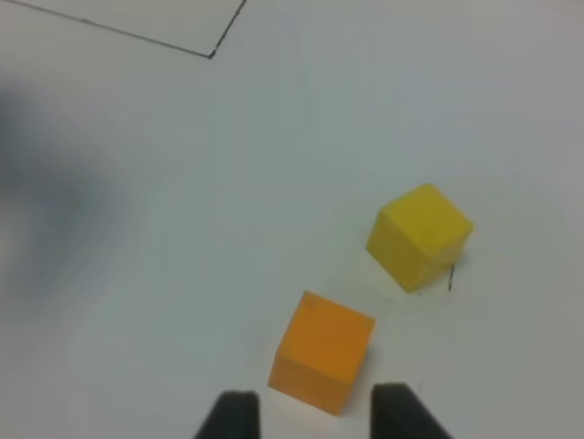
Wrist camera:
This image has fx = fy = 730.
From where this photo was taken, how far away is the point at (294, 379)?
[A] 25 inches
[B] 14 inches
[C] 8 inches
[D] 44 inches
Answer:
B
With the point at (334, 331) as zero, what's the depth of the point at (319, 182) (inches)? Roughly is fine.
Answer:
5 inches.
Is the point at (268, 428) or the point at (146, 71) the nearer one?
[A] the point at (268, 428)
[B] the point at (146, 71)
Answer:
A
In this picture, how far from the camera is the point at (164, 164)?
[A] 12 inches
[B] 19 inches
[C] 8 inches
Answer:
B
How much distance separates the camera from the point at (293, 110)?
[A] 13 inches
[B] 8 inches
[C] 20 inches
Answer:
C
For the log: distance between the point at (146, 71) and the point at (294, 379)?
[A] 10 inches
[B] 17 inches
[C] 6 inches
Answer:
A
Give an estimate of the distance between the point at (319, 182) and the point at (293, 110).
[A] 3 inches
[B] 4 inches
Answer:
A
